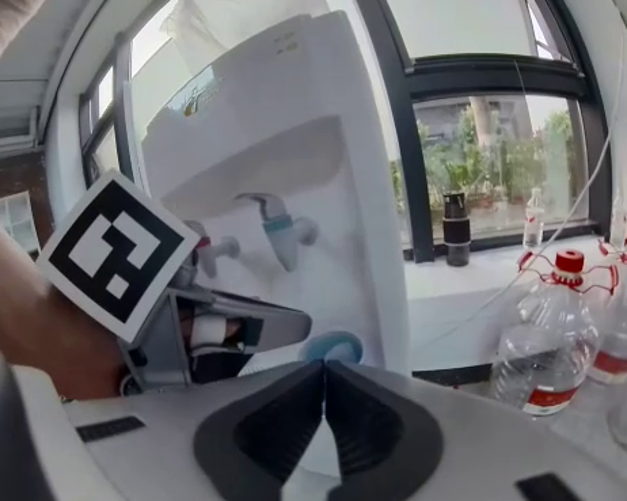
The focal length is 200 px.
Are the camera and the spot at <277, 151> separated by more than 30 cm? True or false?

False

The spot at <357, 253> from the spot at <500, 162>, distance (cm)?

About 95.0 cm

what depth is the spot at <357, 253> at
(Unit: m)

About 0.191 m

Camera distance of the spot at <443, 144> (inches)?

About 26.8 in

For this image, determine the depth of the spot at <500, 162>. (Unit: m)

About 0.638 m

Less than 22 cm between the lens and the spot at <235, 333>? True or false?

True

